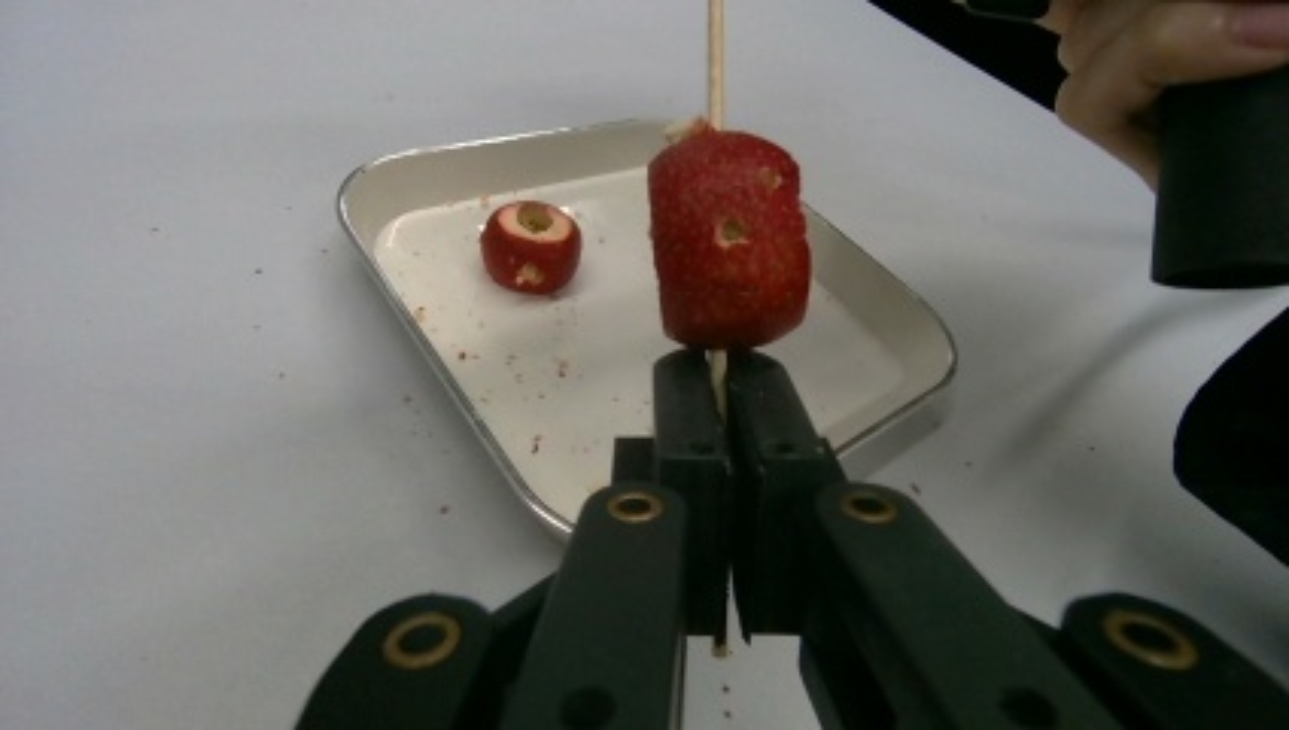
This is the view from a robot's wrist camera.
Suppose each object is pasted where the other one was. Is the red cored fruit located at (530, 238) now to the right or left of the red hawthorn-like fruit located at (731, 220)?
right
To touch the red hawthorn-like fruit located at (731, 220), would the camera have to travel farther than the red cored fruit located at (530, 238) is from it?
no
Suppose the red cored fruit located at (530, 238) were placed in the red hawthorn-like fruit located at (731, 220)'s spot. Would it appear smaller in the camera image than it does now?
no
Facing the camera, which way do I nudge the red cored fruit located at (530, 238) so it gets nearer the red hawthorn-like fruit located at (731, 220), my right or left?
left
